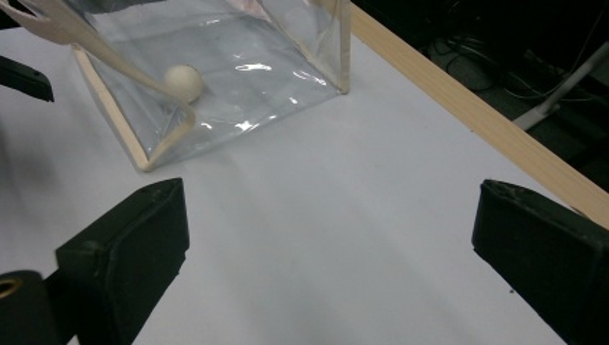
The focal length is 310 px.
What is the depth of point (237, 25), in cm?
43.4
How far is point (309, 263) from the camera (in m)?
0.25
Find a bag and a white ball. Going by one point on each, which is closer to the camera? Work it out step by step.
Bag: at (188, 56), depth: about 38.2 cm
White ball: at (183, 78), depth: about 32.4 cm
Compare the depths: 32.4 < 38.2
Closer: white ball
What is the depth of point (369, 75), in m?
0.41
